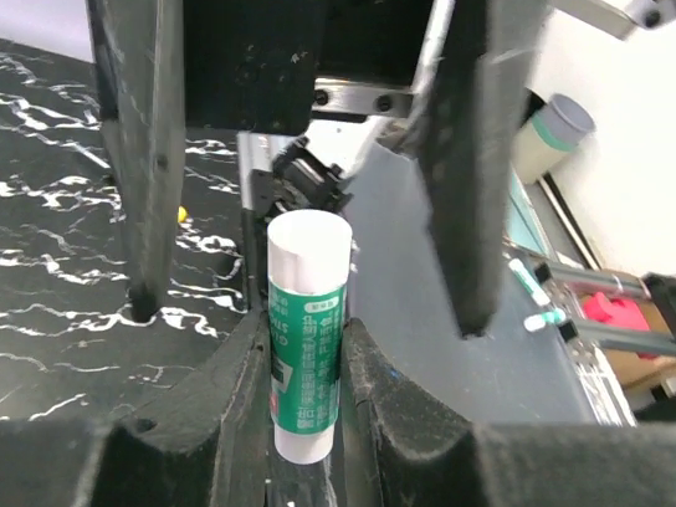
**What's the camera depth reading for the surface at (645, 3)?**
approximately 32.0 inches

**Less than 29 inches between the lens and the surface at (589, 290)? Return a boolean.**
false

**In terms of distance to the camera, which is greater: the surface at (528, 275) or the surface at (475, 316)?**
the surface at (528, 275)

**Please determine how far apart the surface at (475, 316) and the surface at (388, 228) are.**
approximately 26.6 inches

